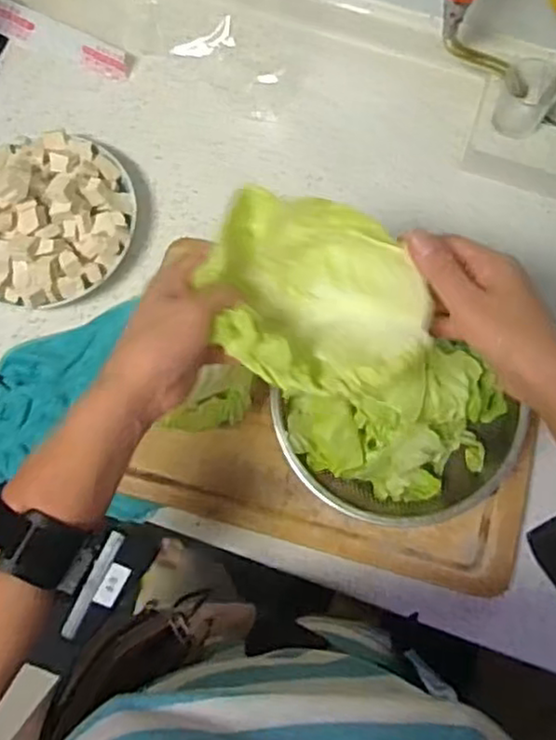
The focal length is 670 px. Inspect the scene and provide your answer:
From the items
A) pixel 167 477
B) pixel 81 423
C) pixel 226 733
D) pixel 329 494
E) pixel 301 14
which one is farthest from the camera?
pixel 301 14

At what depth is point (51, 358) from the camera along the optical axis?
2.318ft

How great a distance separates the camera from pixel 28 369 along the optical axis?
0.699 metres

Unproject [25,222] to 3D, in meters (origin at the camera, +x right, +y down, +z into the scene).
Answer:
(-0.244, -0.146, 0.656)

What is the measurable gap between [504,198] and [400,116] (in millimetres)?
151

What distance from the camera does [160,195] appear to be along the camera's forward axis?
0.728 meters

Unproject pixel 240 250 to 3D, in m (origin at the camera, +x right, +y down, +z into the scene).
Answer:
(-0.025, -0.082, 0.449)

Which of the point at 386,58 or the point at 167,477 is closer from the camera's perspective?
the point at 167,477

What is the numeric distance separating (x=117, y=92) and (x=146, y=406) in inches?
19.46

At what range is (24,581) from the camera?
0.401 meters

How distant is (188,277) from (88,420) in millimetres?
116

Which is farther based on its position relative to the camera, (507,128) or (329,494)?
(507,128)

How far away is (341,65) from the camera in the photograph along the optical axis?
727mm

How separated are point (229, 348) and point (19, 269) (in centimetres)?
31.3

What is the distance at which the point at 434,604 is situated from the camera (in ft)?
2.092

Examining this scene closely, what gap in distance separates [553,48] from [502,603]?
1.891 ft

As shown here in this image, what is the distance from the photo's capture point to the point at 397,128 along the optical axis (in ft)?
2.411

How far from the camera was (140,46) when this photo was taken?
0.764 meters

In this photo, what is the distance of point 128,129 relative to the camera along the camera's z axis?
0.759m

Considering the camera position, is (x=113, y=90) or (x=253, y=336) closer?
(x=253, y=336)

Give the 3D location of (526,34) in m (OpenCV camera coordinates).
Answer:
(0.277, -0.374, 0.696)

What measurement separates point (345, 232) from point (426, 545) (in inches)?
12.45

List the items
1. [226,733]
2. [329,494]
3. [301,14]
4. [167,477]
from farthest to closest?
1. [301,14]
2. [167,477]
3. [329,494]
4. [226,733]
